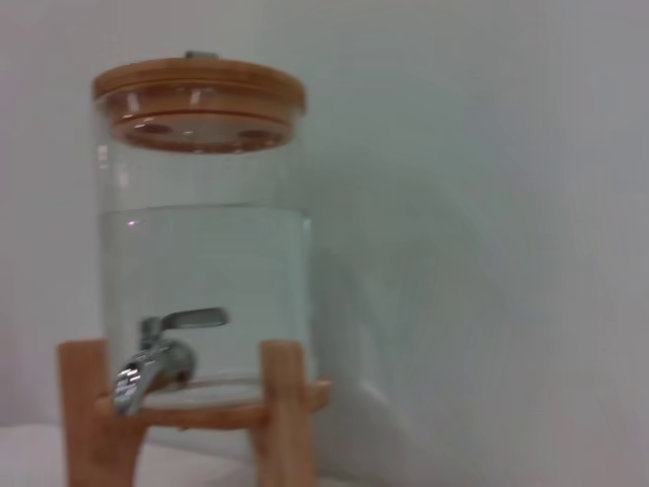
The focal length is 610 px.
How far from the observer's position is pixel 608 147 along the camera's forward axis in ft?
1.390

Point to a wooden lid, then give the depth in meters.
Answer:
(200, 85), 0.386 meters

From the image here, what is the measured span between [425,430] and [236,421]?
0.620 ft

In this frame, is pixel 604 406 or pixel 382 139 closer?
pixel 604 406

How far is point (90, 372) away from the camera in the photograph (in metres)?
0.441

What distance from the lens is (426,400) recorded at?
0.503 metres

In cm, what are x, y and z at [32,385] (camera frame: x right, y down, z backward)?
(-39.1, 18.2, -81.2)

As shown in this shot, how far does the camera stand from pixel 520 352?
1.507ft

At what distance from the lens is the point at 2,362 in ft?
2.783

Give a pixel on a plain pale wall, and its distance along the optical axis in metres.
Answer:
(487, 203), 0.469 metres

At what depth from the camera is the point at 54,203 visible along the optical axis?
2.516ft

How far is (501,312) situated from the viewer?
0.466m

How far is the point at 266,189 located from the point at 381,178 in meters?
0.135

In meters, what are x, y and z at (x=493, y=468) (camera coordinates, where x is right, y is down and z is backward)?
(0.124, 0.170, -0.474)

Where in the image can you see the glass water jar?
(204, 275)

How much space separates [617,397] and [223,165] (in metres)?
0.309

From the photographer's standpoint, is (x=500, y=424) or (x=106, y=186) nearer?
(x=106, y=186)

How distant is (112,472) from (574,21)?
0.458 metres

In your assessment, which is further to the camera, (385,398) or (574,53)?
(385,398)

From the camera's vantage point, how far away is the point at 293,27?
56.6 cm
